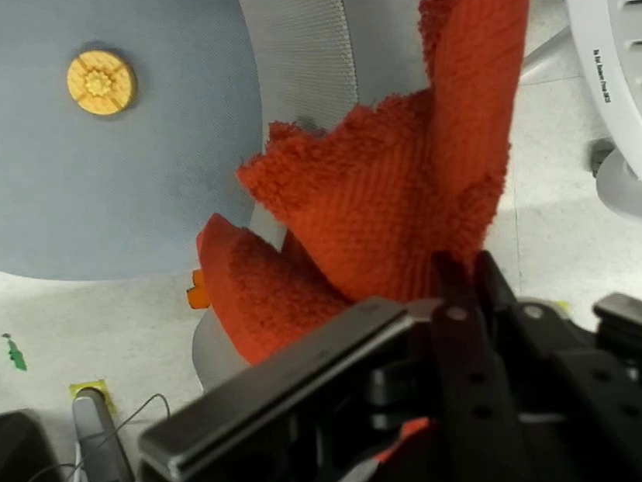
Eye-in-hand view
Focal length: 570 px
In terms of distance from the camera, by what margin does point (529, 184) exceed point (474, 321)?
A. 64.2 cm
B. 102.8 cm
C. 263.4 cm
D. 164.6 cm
B

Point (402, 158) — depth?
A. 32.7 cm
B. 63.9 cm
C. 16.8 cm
C

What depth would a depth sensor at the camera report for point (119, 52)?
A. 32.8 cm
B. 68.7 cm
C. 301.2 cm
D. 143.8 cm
B

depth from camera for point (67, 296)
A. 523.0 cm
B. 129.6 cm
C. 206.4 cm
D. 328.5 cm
B

